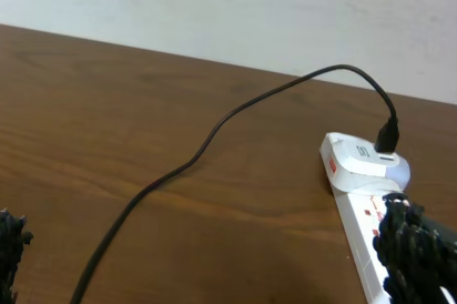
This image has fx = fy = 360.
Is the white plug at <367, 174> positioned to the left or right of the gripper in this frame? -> Right.
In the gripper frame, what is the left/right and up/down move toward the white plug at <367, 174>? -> 154 mm right, 110 mm down.
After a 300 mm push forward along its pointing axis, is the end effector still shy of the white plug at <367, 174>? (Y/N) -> N.
